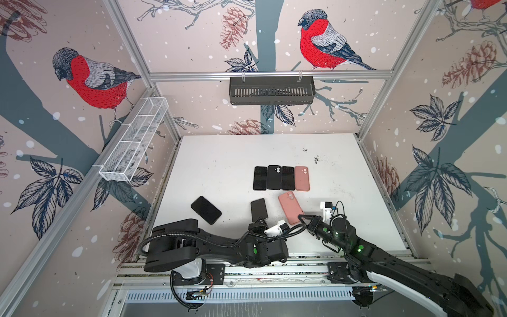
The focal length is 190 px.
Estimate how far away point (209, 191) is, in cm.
99.0
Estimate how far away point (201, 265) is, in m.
0.638
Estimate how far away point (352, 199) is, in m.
0.954
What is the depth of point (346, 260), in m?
0.631
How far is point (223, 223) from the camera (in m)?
0.891
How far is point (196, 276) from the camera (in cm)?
60.3
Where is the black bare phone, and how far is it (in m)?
(287, 172), 1.064 m
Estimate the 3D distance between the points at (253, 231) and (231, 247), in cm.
20.6
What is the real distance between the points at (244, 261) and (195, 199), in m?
0.498
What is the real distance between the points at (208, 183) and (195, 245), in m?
0.596
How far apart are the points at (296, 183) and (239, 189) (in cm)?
29.8
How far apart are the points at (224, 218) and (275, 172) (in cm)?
37.0
